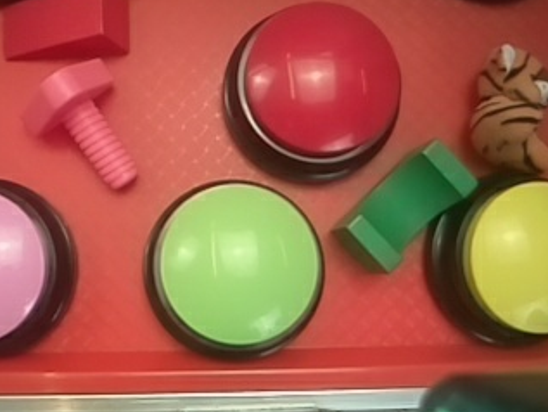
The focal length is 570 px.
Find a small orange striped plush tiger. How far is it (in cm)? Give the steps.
Position in the image: (516, 83)
Edges: (512, 169), (518, 50)
Size in the image = sqrt((518 - 512)^2 + (169 - 50)^2) = 119 px
Physical size ≈ 5.7 cm
Distance from the camera = focal length * physical size / size in the image = 570 * 5.7 / 119 = 27.3 cm
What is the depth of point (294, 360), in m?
0.282
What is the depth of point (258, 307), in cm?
25.6
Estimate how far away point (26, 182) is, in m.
0.290
